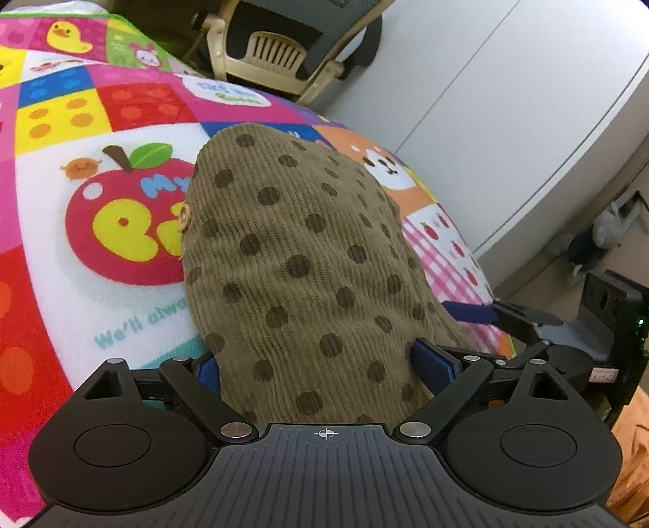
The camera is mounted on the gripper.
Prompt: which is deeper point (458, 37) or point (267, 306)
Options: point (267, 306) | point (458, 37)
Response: point (458, 37)

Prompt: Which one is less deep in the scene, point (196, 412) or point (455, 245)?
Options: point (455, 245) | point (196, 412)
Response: point (196, 412)

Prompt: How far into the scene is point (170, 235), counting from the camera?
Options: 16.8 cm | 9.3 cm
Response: 16.8 cm

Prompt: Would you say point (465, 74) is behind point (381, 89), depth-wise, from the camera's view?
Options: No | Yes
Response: No

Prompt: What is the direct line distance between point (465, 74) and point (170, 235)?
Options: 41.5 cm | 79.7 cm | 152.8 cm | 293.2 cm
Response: 79.7 cm

